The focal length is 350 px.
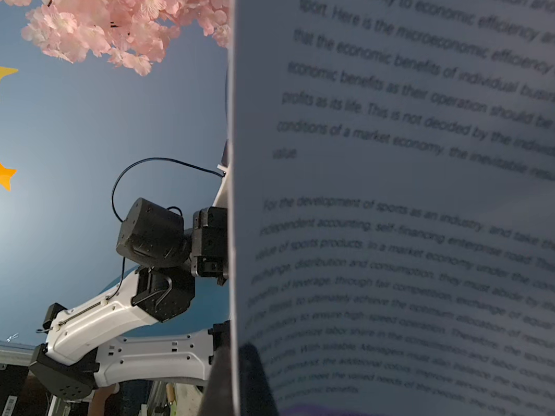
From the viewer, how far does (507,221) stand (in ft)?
0.39

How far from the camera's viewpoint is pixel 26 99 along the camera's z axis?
687mm

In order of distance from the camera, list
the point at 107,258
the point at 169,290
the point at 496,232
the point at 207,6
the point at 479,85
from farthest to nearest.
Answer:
1. the point at 107,258
2. the point at 207,6
3. the point at 169,290
4. the point at 496,232
5. the point at 479,85

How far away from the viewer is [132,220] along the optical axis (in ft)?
1.26

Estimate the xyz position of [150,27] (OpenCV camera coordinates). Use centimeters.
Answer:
(-17.8, -23.6, 45.2)

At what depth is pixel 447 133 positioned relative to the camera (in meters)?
0.10

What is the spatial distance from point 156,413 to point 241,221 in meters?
1.65

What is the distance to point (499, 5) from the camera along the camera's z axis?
0.09 m

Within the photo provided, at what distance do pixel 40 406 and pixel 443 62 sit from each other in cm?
130.2

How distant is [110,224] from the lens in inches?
32.21

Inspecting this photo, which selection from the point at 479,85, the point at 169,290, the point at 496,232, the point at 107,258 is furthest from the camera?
the point at 107,258

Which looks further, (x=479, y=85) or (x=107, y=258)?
(x=107, y=258)

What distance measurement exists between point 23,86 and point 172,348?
60.3 cm

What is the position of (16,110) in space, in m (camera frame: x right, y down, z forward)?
(-0.574, -0.198, 0.685)

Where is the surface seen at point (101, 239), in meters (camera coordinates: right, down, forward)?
(-0.431, 0.070, 0.817)

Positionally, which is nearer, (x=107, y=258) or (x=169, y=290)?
(x=169, y=290)

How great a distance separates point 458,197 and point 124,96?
31.75 inches

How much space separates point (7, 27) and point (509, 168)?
0.90 meters

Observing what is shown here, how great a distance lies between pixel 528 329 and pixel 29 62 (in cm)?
88.6

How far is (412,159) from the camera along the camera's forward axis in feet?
0.34

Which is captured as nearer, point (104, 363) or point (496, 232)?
point (496, 232)

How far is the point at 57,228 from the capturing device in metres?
0.77

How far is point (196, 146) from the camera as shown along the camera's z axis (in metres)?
0.85
